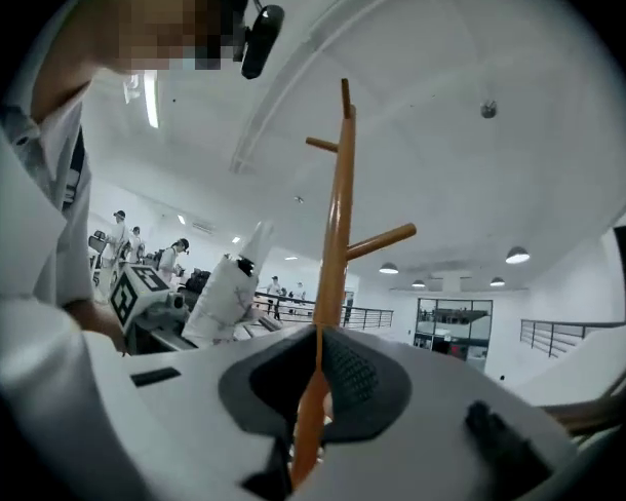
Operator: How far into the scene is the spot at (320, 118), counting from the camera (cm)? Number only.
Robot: 190.3
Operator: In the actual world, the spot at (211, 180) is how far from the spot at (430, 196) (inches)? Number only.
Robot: 196.1
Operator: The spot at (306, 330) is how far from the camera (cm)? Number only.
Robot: 10.0
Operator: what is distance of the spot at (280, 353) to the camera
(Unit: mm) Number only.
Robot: 68
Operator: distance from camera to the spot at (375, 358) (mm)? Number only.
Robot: 59
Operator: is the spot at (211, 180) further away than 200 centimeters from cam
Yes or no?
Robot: Yes
